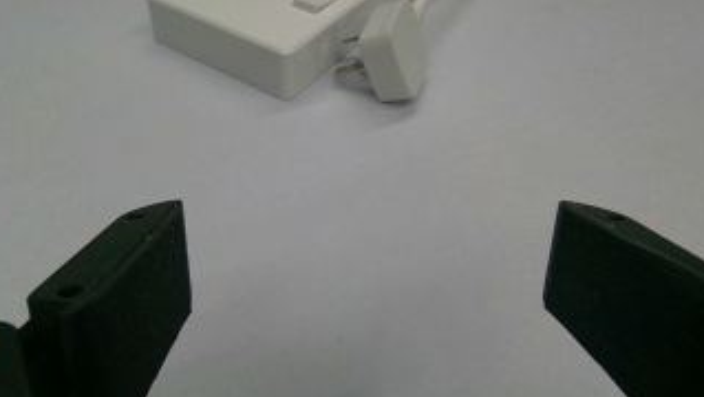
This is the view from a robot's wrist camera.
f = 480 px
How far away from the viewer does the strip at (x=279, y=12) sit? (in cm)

~22.7cm

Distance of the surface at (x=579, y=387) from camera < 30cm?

Yes

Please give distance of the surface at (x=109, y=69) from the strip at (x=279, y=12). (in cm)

~8.4cm

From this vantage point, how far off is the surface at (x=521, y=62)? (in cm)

~26.1cm

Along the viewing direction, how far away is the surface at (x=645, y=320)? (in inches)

~3.2in

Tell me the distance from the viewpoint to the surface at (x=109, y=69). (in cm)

~22.5cm

